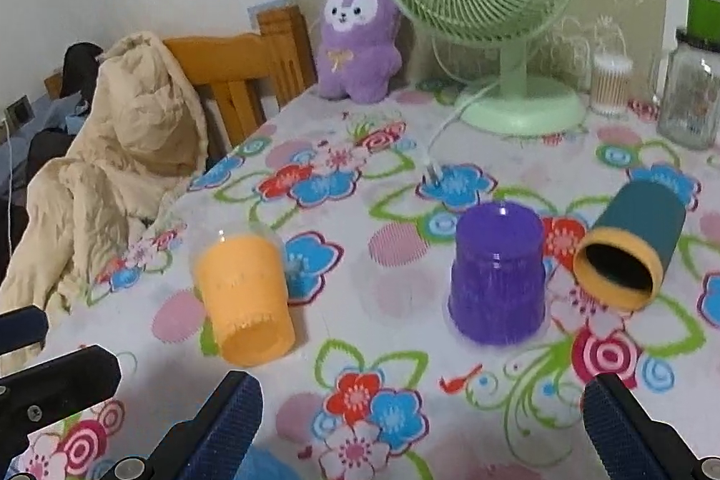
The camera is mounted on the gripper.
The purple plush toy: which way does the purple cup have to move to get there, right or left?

left

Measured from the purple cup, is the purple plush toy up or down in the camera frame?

up

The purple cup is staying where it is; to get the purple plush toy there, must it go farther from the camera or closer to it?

closer

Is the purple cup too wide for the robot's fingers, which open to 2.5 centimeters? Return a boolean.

true

